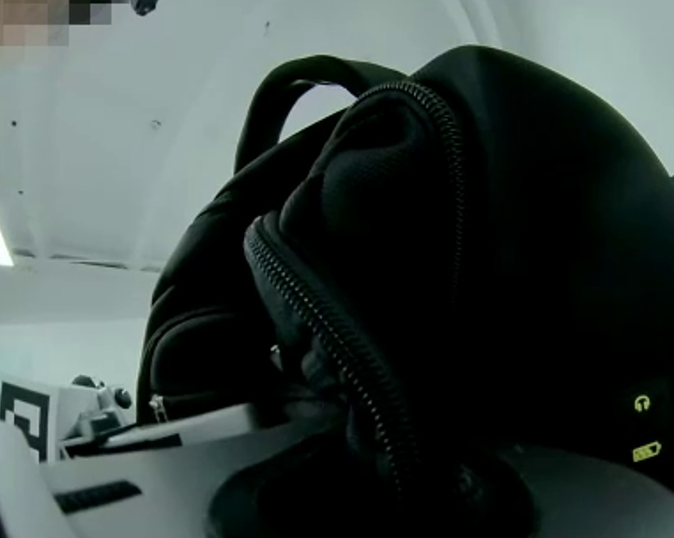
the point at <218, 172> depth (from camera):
2.90 meters.
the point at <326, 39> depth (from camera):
1.80 meters.
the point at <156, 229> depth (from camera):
3.41 meters.
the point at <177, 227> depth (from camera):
3.55 meters.
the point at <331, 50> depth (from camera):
1.89 meters.
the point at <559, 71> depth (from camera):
1.18 meters.
